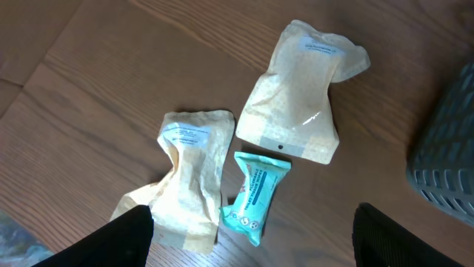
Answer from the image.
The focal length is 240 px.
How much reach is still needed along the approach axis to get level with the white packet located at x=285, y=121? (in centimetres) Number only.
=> 26.2
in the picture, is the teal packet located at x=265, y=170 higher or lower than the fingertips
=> higher
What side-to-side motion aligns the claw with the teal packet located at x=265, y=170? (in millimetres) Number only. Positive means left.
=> -39
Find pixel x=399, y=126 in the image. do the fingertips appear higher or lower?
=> lower
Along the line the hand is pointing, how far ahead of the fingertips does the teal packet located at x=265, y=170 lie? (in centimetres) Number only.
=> 22.1
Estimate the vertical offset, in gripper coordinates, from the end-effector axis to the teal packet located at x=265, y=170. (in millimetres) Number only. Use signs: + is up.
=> -129
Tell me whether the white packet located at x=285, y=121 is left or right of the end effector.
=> right
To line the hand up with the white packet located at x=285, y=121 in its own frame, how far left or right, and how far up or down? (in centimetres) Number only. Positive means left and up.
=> (-7.0, -7.0)
